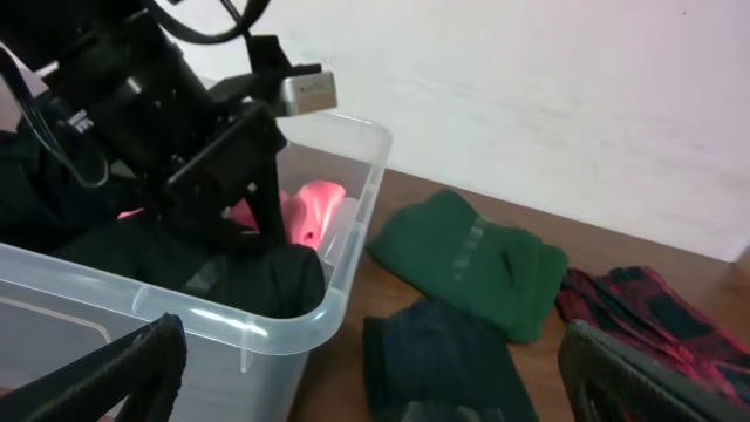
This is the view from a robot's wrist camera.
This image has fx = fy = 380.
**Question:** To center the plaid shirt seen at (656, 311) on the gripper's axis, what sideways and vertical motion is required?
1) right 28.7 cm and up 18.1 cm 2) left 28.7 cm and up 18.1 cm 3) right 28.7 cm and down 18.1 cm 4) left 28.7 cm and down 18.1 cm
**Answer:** 3

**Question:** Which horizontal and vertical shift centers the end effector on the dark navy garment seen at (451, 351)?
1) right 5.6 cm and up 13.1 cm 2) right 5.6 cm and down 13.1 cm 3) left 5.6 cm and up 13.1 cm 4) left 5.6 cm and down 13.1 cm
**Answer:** 2

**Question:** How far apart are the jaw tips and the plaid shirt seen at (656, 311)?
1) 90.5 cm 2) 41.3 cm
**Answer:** 2

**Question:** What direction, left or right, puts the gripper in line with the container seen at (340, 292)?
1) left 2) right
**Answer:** 1

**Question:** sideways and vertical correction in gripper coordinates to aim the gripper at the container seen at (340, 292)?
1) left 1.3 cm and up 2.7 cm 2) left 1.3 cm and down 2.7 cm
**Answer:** 2

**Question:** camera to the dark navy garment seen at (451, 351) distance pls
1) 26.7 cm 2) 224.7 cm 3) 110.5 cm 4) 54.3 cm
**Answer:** 1

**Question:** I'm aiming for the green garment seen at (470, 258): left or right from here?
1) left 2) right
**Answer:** 2

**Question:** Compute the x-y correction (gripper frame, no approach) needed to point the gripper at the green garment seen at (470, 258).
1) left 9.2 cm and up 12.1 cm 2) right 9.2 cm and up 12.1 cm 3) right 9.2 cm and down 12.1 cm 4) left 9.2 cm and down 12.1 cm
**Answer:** 3

